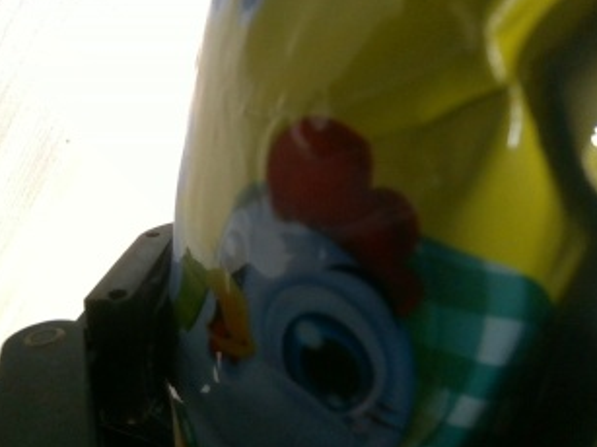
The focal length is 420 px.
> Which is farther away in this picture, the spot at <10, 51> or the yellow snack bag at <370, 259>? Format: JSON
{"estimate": "spot at <10, 51>"}
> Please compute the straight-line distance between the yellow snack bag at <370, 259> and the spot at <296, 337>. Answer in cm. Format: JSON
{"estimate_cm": 1.7}
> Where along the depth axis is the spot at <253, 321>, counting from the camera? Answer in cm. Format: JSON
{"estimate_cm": 6.5}
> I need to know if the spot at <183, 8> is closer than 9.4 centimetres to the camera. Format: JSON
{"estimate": false}
